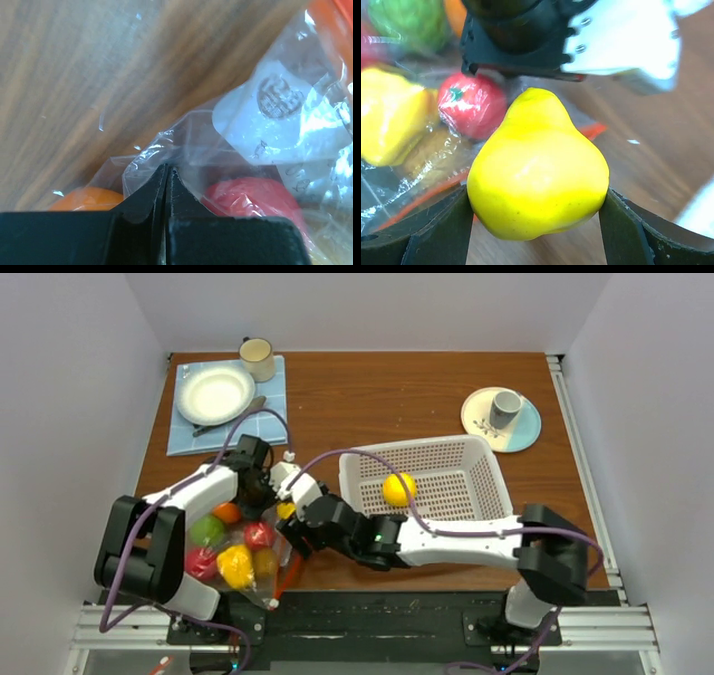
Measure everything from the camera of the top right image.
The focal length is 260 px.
From where the picture was taken, the yellow pear near <537, 163> is about eleven centimetres away.
A gripper closing on the yellow pear near <537, 163> needs an opening of about seven centimetres.
